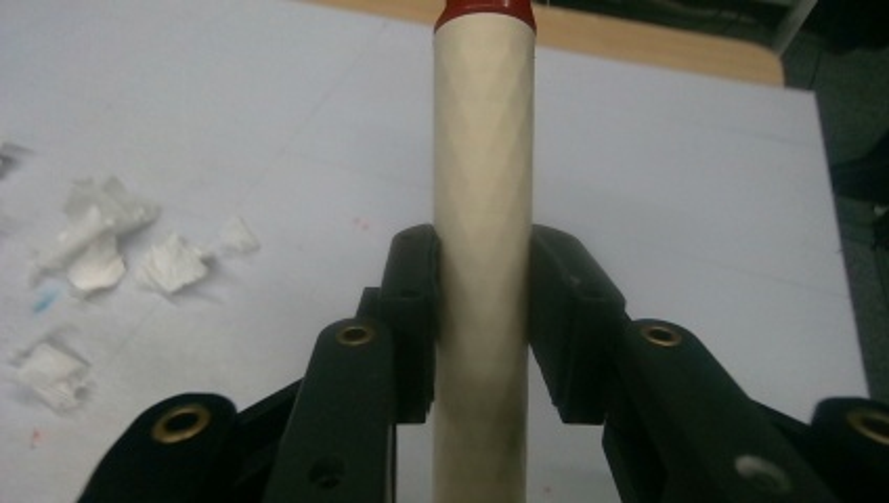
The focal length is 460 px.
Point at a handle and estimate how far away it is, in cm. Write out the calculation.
Pixel: (483, 189)
Edge pixels: (443, 257), (527, 257)
Span in pixels = 527 − 443 = 84 px
True span ≈ 1.7 cm
Depth = focal length × true span ÷ span in pixels = 460 × 1.7 ÷ 84 = 9.3 cm
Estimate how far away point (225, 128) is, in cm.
26.1
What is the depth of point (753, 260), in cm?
21.0
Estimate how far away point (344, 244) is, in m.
0.214
